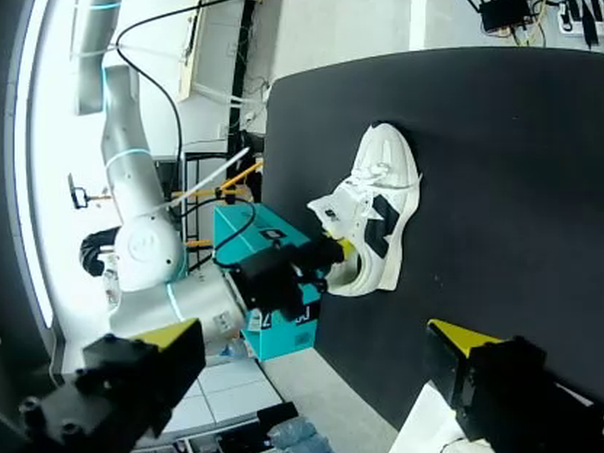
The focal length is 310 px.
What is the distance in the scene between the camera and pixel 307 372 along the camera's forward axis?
2.440m

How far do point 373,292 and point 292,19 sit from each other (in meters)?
2.552

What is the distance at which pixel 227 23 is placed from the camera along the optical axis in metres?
2.834

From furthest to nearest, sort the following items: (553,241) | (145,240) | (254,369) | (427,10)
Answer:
(254,369) > (427,10) > (145,240) > (553,241)

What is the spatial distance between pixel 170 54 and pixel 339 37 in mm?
1928

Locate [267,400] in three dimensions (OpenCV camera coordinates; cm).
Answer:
(-37.0, 183.8, 285.6)

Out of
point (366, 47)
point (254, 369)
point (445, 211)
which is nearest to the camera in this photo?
point (445, 211)

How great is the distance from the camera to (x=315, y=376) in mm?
2325

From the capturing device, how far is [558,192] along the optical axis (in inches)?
10.26

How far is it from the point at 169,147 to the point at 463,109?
316.4cm

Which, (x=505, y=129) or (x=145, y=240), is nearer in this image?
(x=505, y=129)

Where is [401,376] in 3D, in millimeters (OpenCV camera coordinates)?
(186, 286, 508)

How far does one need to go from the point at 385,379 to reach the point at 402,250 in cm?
27.6

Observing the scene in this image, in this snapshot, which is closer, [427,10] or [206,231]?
[427,10]

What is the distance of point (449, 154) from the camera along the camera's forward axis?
0.395m

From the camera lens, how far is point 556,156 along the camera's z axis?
0.256 meters

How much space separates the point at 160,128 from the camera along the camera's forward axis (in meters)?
2.866

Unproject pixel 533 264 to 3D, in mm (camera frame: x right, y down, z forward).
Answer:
(284, 50, 296)

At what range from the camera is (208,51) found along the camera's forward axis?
9.384ft

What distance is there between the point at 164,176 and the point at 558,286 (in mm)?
2994

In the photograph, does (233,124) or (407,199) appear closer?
(407,199)

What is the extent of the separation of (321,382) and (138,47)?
142.46 inches

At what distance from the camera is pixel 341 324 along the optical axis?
0.665 m
